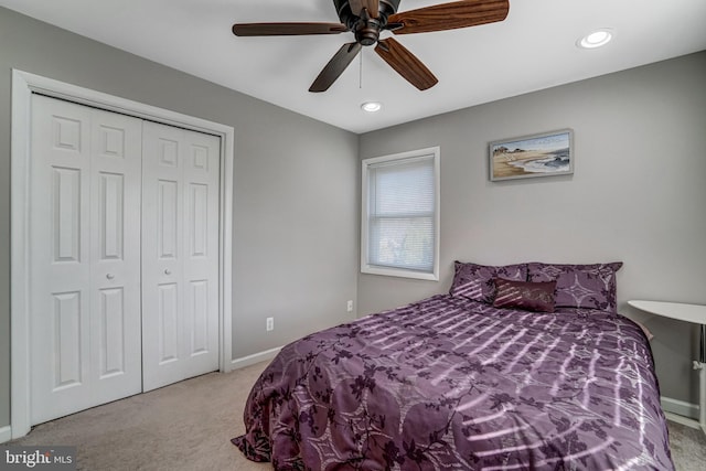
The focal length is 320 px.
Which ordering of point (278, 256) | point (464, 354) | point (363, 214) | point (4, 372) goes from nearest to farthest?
1. point (464, 354)
2. point (4, 372)
3. point (278, 256)
4. point (363, 214)

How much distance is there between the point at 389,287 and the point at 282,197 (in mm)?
1605

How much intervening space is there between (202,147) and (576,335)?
2.98 m

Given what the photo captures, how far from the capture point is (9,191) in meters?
1.84

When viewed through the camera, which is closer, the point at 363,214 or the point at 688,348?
the point at 688,348

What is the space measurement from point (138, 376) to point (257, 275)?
117 cm

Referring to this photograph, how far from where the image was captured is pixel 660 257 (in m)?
2.27

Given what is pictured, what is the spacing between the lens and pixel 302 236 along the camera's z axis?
3.46 metres

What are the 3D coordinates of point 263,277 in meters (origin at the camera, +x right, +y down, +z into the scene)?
(-0.86, 0.40, 3.10)

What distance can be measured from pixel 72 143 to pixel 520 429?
2.84 metres

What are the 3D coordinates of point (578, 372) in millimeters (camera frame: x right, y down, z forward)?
(919, 558, 1315)

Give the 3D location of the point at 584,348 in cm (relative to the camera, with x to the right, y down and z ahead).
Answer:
(115, 56, 161)

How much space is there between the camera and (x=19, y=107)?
1.87 m

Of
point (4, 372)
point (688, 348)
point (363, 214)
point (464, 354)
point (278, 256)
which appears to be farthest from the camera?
point (363, 214)

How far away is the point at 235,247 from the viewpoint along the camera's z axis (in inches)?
114

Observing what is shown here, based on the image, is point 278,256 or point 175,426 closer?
point 175,426

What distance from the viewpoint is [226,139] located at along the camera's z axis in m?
2.82

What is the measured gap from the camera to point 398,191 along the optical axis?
12.4 feet

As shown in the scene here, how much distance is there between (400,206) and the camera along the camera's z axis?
12.3 feet

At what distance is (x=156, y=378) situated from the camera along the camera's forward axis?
2.48m

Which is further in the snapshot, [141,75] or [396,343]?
[141,75]

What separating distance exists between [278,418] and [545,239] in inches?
96.8

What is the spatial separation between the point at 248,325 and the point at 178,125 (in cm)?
182
